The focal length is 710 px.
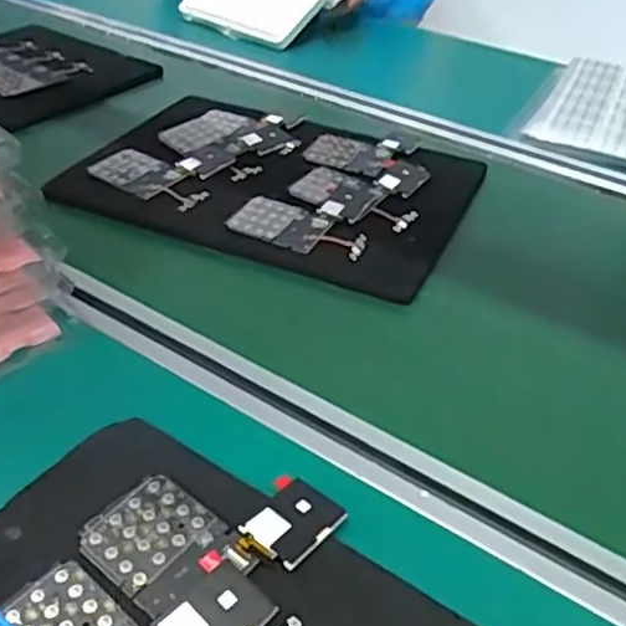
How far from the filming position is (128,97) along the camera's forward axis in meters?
0.847

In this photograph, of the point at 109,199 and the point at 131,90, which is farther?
the point at 131,90

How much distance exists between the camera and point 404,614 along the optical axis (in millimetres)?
332

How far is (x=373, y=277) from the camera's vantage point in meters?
0.562

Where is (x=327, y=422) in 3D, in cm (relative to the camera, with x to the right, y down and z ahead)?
(0.9, 6.8, 44.2)

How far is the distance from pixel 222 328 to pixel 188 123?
0.924 feet

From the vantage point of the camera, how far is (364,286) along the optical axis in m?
0.557

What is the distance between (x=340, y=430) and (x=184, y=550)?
0.126 m

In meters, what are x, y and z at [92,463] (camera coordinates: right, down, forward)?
(-0.123, 0.084, 0.397)

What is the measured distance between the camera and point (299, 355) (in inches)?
21.94

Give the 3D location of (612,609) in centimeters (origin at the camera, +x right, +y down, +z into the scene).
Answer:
(14.9, 14.7, 35.3)

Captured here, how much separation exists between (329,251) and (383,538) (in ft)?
0.892

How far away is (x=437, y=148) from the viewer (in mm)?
746

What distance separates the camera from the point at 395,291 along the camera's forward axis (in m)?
0.551

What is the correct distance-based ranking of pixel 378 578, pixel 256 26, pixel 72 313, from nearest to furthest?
pixel 378 578 < pixel 72 313 < pixel 256 26

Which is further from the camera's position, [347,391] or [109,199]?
[109,199]

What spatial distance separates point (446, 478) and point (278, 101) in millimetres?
580

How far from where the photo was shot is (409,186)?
2.170 ft

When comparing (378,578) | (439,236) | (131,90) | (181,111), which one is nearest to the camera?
(378,578)

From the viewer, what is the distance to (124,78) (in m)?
0.898

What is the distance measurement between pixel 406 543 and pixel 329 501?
4.6cm
